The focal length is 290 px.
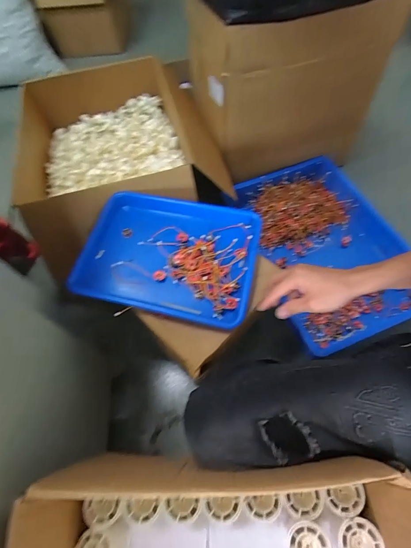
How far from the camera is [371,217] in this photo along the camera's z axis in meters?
0.95

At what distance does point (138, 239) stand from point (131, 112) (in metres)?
0.64

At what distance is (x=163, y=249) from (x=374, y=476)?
1.517ft

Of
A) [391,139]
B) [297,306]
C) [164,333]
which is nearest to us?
[297,306]

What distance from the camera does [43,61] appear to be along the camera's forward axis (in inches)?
60.85

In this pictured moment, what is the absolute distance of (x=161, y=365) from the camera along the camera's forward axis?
0.82m

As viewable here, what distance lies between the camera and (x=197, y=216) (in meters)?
0.62

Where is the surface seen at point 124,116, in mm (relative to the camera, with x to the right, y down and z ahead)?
(-279, -546, 1005)

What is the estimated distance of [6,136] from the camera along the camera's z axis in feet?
5.72

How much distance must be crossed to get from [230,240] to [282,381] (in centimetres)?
29.6

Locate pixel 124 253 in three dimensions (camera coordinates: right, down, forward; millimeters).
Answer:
(-165, -42, 596)

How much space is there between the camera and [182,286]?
1.797ft

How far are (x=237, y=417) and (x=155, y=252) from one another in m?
0.34

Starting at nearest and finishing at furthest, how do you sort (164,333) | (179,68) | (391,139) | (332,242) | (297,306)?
(297,306)
(164,333)
(332,242)
(179,68)
(391,139)

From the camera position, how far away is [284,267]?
0.93 m

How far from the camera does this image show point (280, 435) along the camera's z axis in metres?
0.37

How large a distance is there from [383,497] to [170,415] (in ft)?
1.68

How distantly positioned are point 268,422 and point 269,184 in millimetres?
825

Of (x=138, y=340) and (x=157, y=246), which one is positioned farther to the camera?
(x=138, y=340)

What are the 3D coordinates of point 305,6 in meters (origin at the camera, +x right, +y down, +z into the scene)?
(0.218, -0.582, 0.633)

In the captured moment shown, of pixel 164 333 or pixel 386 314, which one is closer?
pixel 164 333

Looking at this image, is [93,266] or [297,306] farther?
[93,266]

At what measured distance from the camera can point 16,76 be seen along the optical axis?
5.068ft
